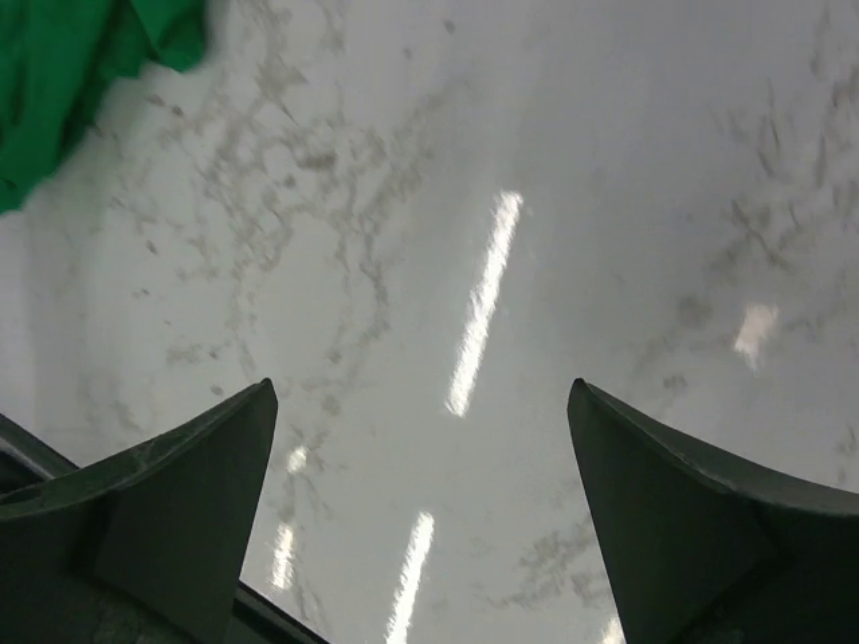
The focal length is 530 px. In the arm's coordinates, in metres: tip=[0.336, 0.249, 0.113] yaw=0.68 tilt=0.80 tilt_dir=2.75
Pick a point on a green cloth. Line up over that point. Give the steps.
Green cloth: pixel (63, 47)
Spot straight below the gripper: (522, 330)
Error right in the picture ~ -0.244 m
Error up in the picture ~ 0.145 m
Picture right, in the arm's axes = (cos(yaw), sin(yaw)) = (cos(0.68), sin(0.68)) = (0.778, 0.629)
Picture up, in the arm's axes = (-sin(yaw), cos(yaw)) = (-0.629, 0.778)
Move = error right * picture right + error up * picture up = -0.244 * (0.778, 0.629) + 0.145 * (-0.629, 0.778) = (-0.281, -0.041) m
New position = tip + move = (0.336, 0.249) + (-0.281, -0.041) = (0.055, 0.208) m
Distance to move = sqrt((-0.281)**2 + (-0.041)**2) = 0.284 m
Lined up before the move (within 0.02 m)? 0.284 >= 0.02, so no
